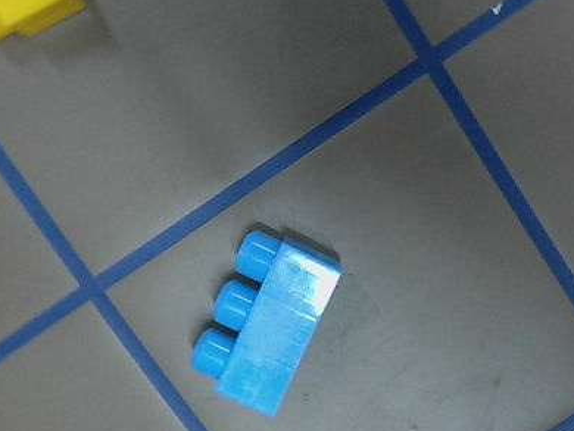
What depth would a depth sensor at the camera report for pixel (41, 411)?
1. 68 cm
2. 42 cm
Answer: 2. 42 cm
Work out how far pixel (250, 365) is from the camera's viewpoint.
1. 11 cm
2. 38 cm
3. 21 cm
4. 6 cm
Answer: 2. 38 cm
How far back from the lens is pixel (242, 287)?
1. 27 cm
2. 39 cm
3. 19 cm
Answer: 2. 39 cm
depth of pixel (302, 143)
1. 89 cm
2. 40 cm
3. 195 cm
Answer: 2. 40 cm
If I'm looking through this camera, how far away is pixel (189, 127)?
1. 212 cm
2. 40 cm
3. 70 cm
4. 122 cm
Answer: 2. 40 cm
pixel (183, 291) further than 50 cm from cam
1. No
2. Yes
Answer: 1. No
